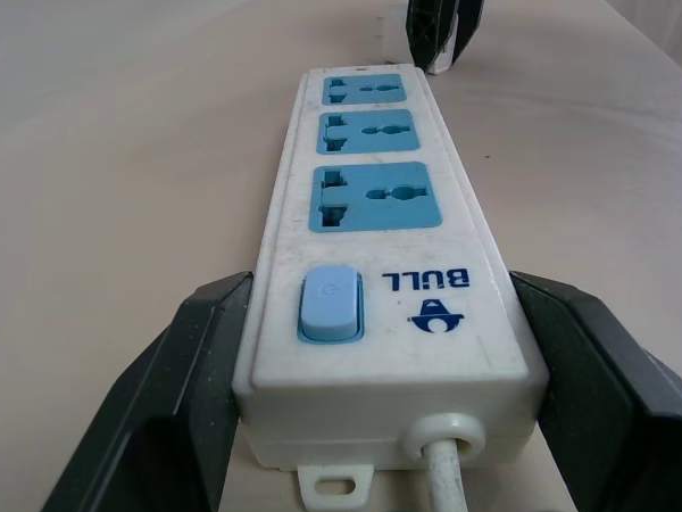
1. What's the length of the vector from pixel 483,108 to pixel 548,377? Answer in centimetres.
19.6 centimetres.
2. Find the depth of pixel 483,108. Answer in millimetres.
240 millimetres.
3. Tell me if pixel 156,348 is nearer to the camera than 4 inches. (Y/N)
Y.
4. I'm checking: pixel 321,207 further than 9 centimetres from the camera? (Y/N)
Y.
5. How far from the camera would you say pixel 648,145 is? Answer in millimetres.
215 millimetres.
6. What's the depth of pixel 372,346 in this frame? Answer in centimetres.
8.1 centimetres.
